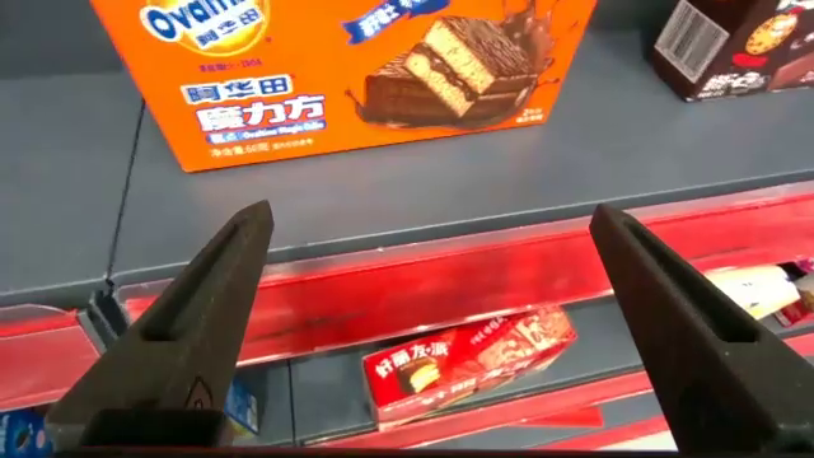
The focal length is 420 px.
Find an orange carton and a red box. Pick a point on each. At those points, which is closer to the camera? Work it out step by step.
Orange carton: at (275, 78), depth ≈ 16.4 cm
Red box: at (464, 360), depth ≈ 46.0 cm
Compare the depths: 16.4 < 46.0
Answer: orange carton
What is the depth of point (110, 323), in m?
0.168
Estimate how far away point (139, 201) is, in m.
0.184
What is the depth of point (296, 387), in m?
0.545
